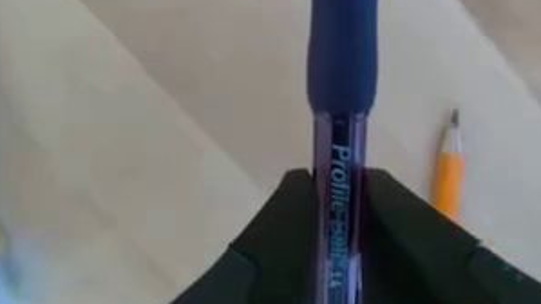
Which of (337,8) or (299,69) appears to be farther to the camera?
(299,69)

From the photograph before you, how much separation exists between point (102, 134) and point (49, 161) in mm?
21

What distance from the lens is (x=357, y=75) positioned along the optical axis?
0.094 m

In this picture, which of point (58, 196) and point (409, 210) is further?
point (58, 196)

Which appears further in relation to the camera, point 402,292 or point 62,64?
point 62,64

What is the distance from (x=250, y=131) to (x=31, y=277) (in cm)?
9.6

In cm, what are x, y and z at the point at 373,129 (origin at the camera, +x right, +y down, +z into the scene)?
(3.5, -0.8, 20.0)

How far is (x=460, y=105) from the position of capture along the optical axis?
7.80 inches

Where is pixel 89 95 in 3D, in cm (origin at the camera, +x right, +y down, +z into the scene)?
(-6.0, -1.9, 19.7)

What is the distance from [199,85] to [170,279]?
7.2cm

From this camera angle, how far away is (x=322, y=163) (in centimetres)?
9.8

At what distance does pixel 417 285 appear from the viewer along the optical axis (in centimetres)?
7.5

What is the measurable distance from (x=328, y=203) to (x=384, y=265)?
0.046 ft

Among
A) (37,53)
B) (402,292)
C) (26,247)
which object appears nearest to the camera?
(402,292)

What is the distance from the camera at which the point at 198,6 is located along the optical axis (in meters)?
0.188

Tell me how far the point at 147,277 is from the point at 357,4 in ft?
0.509

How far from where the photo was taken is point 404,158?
0.668ft

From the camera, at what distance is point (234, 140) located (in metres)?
0.202

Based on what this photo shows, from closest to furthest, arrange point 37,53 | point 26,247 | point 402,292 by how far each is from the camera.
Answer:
1. point 402,292
2. point 37,53
3. point 26,247

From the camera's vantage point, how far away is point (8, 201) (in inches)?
8.23

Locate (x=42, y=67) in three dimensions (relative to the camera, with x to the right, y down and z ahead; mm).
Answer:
(-75, -28, 194)

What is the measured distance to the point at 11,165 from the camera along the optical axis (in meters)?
0.205
